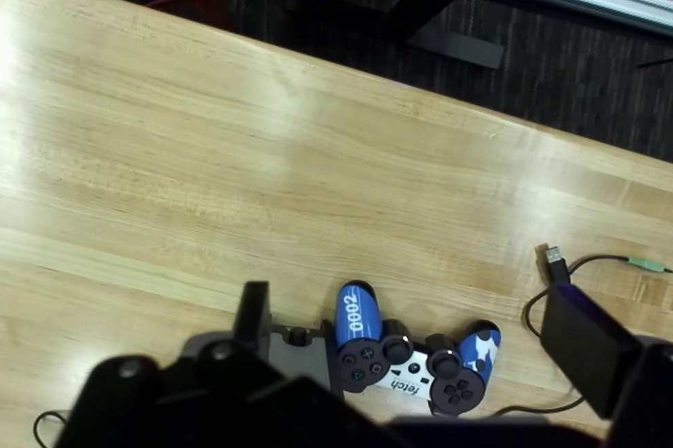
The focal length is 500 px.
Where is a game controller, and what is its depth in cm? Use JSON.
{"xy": [435, 368], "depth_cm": 42.8}
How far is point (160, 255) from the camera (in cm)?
45.2
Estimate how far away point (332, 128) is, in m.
0.437
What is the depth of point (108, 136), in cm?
43.1
